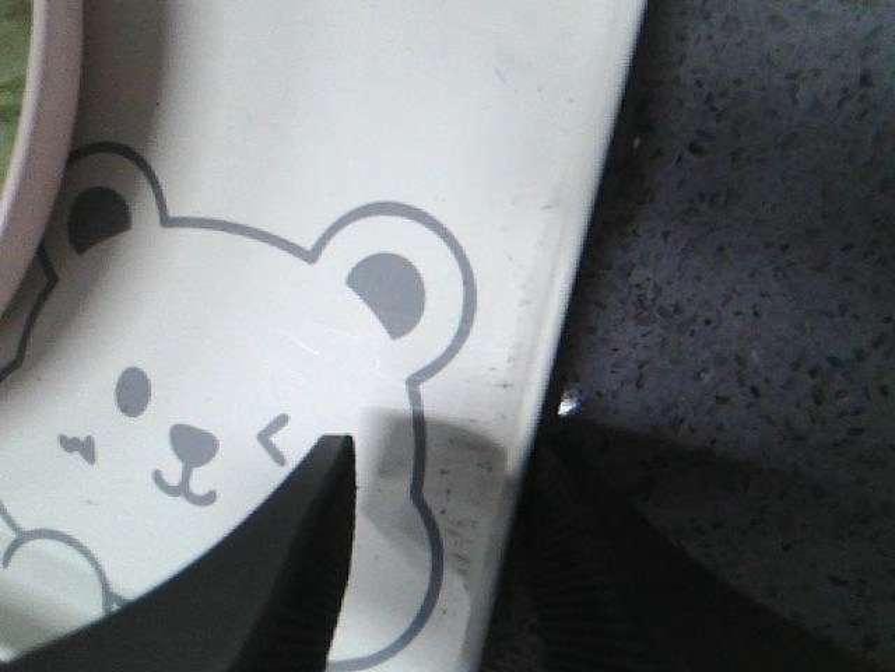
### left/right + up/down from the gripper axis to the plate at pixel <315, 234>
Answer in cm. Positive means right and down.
-2.6, -3.7

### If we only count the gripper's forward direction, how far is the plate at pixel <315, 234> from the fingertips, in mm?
34

